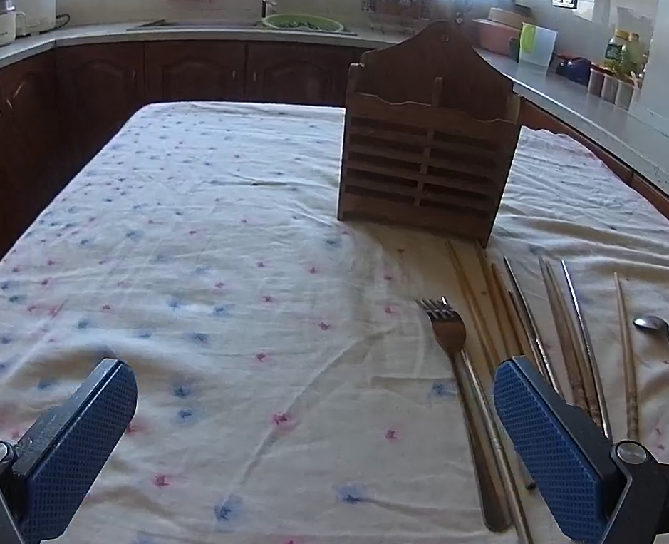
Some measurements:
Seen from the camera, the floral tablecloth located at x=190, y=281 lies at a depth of 11.8 in.
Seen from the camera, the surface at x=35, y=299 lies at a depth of 10.1 in.
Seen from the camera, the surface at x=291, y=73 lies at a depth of 52.8 in.
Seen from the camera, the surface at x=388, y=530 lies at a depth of 6.8 in.
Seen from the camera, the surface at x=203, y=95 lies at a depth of 53.2 in.
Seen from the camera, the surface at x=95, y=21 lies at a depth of 61.6 in.
